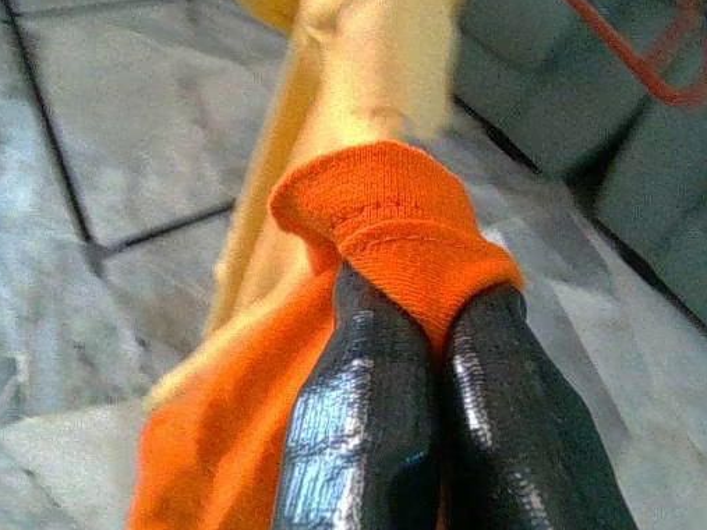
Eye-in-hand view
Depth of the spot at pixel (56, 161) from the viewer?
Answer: ~791 mm
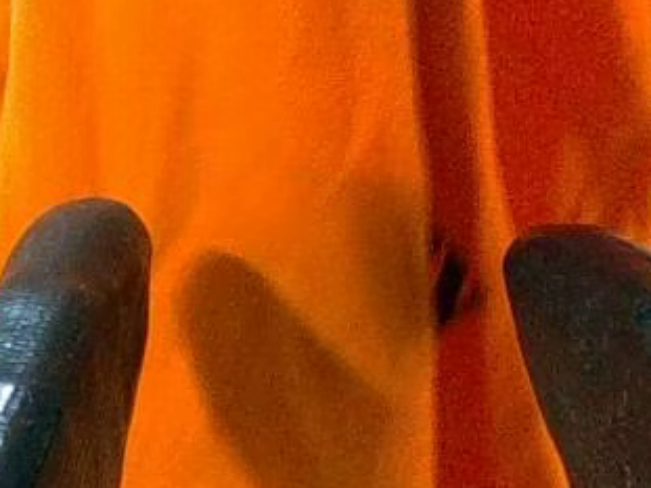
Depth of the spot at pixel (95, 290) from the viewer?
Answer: ~78 mm
